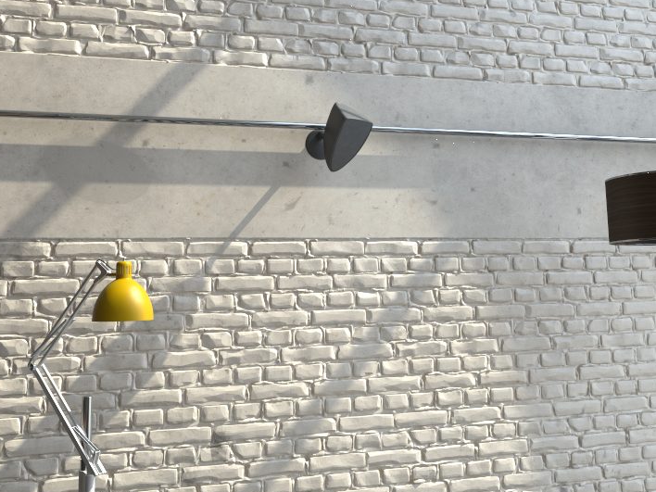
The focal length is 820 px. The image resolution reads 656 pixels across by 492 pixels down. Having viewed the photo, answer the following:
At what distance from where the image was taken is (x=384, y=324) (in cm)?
379

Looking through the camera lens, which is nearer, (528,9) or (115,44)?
(115,44)

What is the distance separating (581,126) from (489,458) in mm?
1701

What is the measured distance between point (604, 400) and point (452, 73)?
1771 mm

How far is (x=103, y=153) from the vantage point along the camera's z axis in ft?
11.4

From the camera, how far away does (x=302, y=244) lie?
146 inches

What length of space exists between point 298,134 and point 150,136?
26.0 inches

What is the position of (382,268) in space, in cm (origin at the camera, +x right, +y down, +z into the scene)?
(25, 10, 380)

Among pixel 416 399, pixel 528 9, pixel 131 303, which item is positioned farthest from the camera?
pixel 528 9

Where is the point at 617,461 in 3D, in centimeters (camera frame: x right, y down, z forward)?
(141, 105, 409)

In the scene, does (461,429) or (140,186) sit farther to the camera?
(461,429)

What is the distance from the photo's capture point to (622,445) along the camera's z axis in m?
4.10

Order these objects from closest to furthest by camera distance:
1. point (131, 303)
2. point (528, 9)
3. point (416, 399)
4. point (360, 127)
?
point (131, 303)
point (360, 127)
point (416, 399)
point (528, 9)

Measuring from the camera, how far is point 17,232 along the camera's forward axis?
3.37m

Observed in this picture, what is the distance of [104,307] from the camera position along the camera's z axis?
273 centimetres

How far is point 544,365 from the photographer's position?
4.00 metres

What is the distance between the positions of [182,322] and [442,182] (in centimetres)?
138

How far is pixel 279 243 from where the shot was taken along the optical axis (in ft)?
12.1

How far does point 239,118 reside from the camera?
3.65 meters

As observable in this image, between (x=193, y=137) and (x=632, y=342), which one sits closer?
(x=193, y=137)

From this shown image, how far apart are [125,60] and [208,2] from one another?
46 centimetres

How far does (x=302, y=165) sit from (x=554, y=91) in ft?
4.59

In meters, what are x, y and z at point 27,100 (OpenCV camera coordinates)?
(-1.25, -0.61, 3.41)
